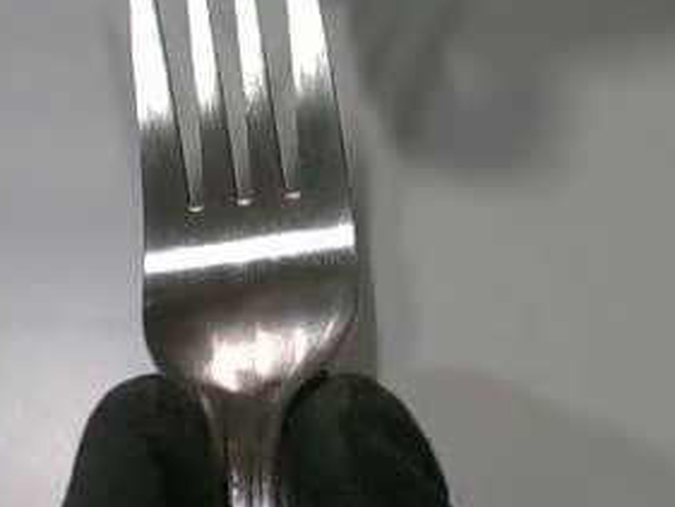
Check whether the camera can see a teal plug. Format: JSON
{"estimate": false}
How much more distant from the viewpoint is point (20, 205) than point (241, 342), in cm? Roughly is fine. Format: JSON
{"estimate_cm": 3}
